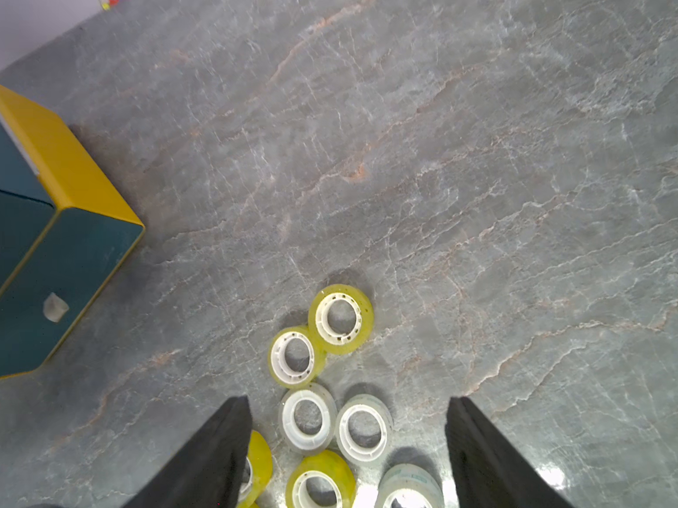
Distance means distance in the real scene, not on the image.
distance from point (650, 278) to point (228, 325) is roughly 31.4 cm
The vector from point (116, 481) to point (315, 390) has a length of 21.0 cm.
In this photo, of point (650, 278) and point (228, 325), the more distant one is point (228, 325).
